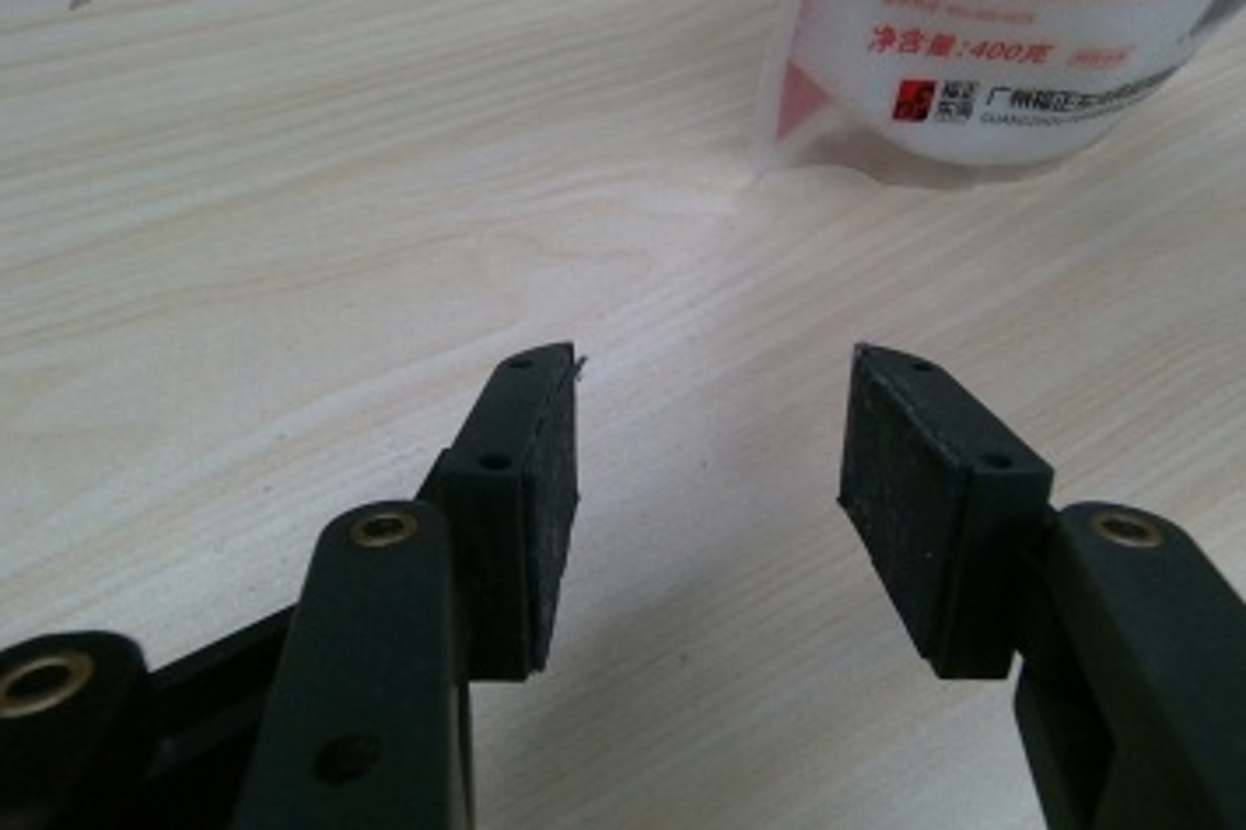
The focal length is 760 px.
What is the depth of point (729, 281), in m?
0.170
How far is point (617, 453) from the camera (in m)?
0.148
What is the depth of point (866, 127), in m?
0.173
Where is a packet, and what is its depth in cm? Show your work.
Pixel: (929, 85)
Edge pixels: (764, 85), (1160, 85)
Size in pixels = 1160 - 764 = 396 px
Physical size ~ 9.2 cm
Depth = focal length * physical size / size in pixels = 760 * 9.2 / 396 = 17.7 cm
